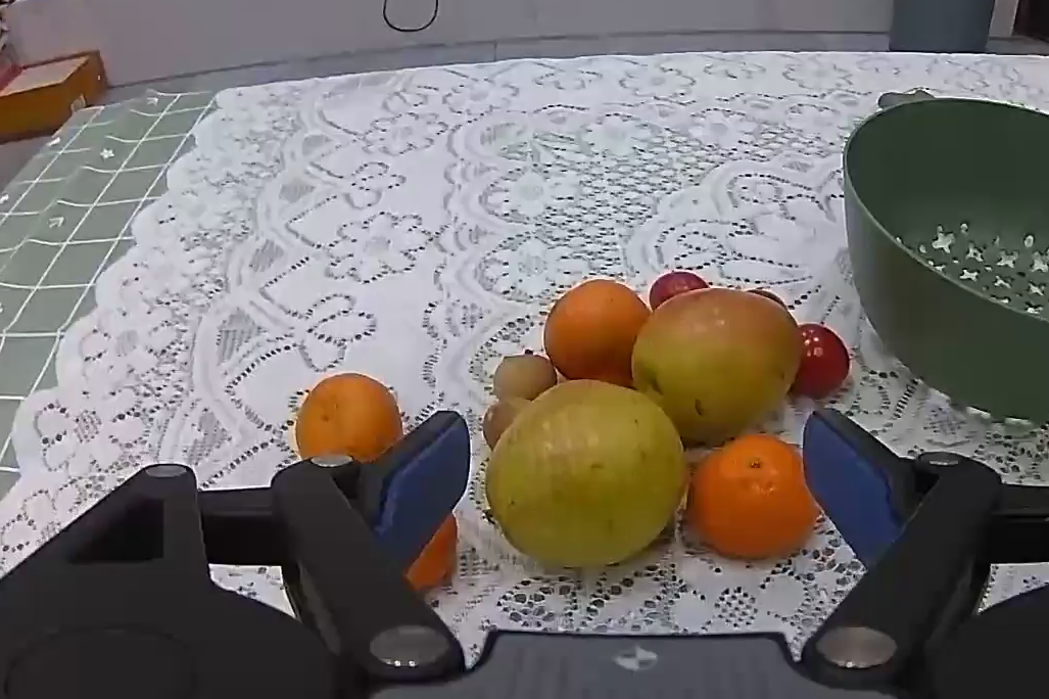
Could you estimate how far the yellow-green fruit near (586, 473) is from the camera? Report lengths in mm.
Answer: ~237 millimetres
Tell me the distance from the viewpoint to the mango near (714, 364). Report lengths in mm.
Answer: ~282 millimetres
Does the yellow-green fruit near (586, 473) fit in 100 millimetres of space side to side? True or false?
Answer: true
